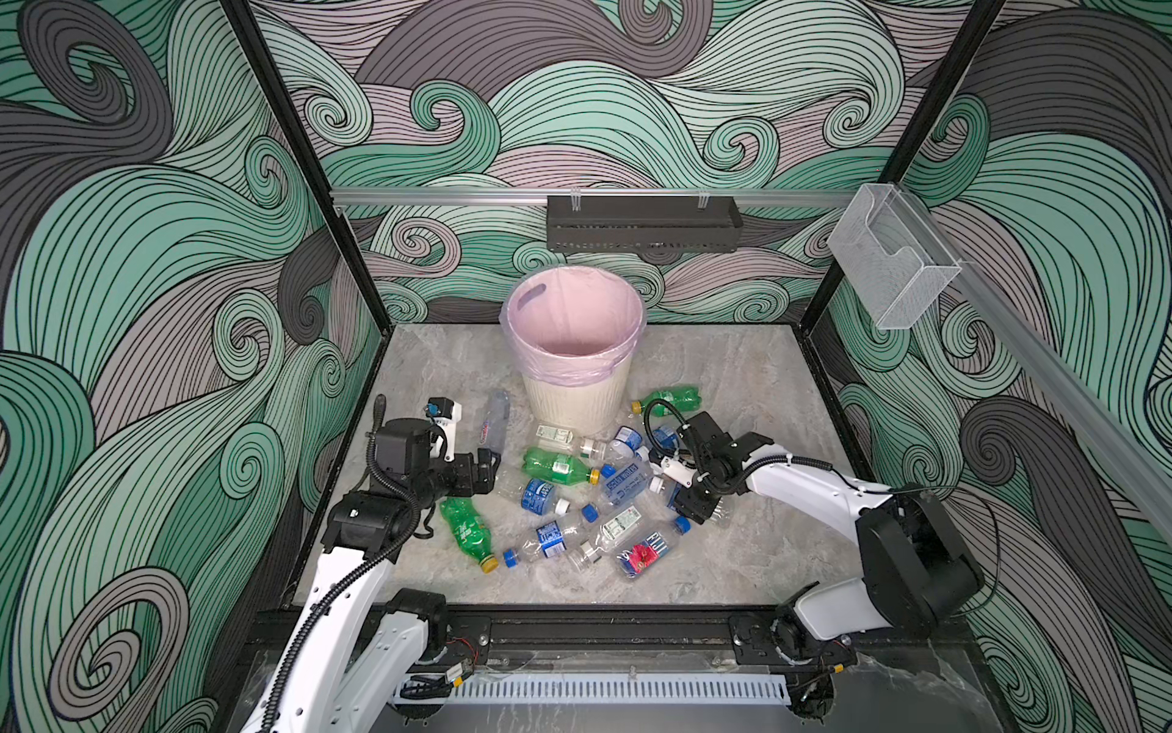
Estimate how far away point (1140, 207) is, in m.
0.533
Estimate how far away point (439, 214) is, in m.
1.022
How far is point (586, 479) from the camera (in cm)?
90.8
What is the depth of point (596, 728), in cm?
68.7
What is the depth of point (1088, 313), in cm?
58.8
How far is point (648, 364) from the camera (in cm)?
115.3
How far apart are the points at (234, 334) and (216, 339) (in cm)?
3.5
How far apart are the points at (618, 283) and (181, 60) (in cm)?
75.8
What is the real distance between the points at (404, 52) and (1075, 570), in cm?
130.2
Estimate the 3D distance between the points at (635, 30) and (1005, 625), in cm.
114.0
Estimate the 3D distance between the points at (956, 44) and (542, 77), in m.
0.708
